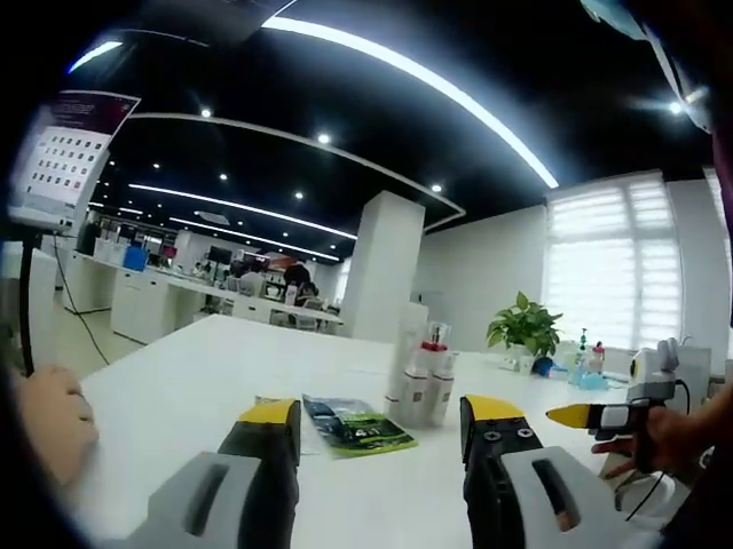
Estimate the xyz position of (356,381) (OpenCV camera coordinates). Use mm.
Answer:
(-44, 202, 505)

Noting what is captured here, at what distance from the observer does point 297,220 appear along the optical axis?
4.75 meters

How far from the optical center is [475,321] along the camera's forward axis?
288.7 centimetres

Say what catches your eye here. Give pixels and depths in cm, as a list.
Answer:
- black ceiling [286, 93]: 177.3 cm
- white wall [487, 275]: 291.3 cm
- square white column [380, 270]: 301.4 cm
- green potted plant [522, 326]: 96.7 cm

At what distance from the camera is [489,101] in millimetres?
1427

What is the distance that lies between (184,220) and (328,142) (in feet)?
14.42

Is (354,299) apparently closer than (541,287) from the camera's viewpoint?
No

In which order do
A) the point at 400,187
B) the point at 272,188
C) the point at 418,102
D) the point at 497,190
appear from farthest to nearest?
the point at 272,188, the point at 400,187, the point at 497,190, the point at 418,102

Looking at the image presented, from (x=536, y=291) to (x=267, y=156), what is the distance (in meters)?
4.00

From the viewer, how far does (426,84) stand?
1.50 meters

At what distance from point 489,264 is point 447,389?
296.5cm

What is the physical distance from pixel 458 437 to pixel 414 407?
0.275ft

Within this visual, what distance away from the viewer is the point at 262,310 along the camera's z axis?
2.26 m

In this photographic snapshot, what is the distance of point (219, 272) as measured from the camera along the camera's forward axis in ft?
13.48

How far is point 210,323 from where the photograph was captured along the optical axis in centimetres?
68.9

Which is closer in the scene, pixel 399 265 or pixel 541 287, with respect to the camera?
pixel 541 287

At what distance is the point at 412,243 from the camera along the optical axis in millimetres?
3199

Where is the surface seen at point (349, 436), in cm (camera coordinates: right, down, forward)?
(-3.3, 18.1, 25.8)
